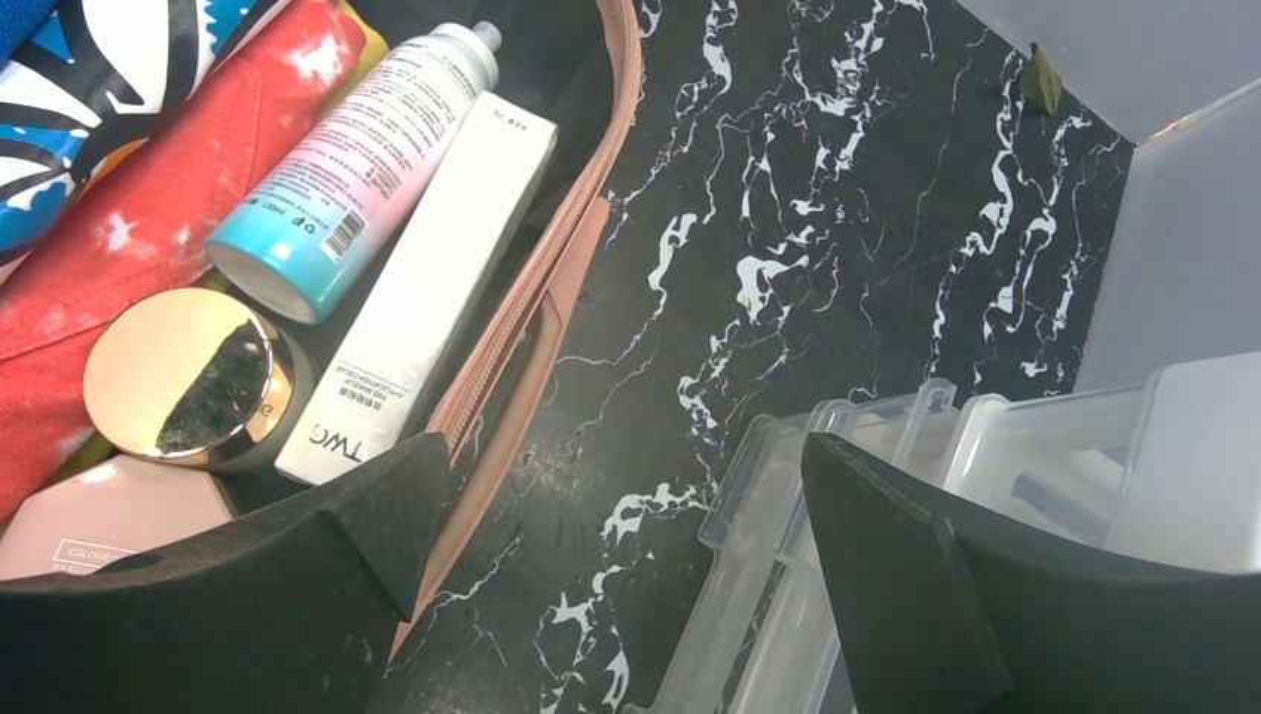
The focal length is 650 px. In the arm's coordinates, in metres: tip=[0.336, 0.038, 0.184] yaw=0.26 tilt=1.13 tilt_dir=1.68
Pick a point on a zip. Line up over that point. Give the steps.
Zip: at (470, 393)
Where the gripper would land: (514, 483)
Gap right in the image ≈ -0.030 m
Gap up in the image ≈ 0.023 m
Image right, in the arm's axes = (cos(yaw), sin(yaw)) = (cos(0.26), sin(0.26)) = (0.966, 0.257)
Image up, in the arm's axes = (-sin(yaw), cos(yaw)) = (-0.257, 0.966)
Move = gap right × image right + gap up × image up = -0.030 × (0.966, 0.257) + 0.023 × (-0.257, 0.966) = (-0.035, 0.015) m
Target = tip + move = (0.336, 0.038) + (-0.035, 0.015) = (0.301, 0.053) m
Distance to move = √((-0.035)² + 0.015²) = 0.038 m
Lined up before the move (within 0.02 m)? 0.038 ≥ 0.02, so no
